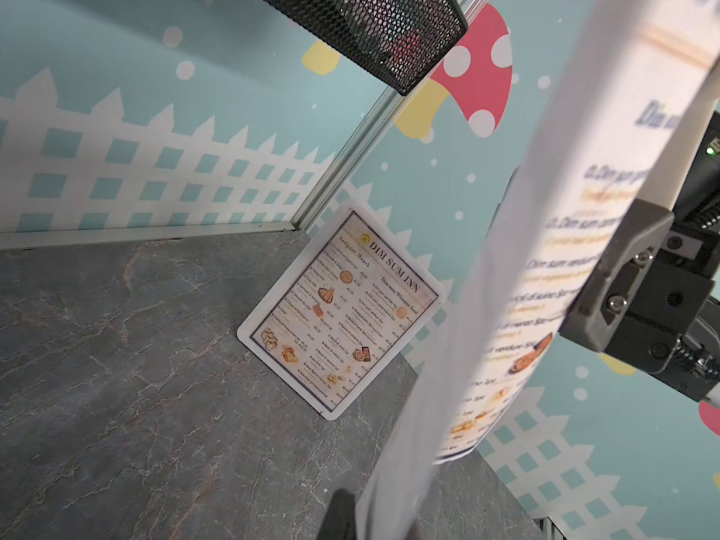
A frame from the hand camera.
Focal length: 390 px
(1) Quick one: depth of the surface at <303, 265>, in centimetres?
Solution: 47.5
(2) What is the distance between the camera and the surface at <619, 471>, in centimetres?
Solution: 65.1
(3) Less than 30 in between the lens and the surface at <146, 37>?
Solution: yes
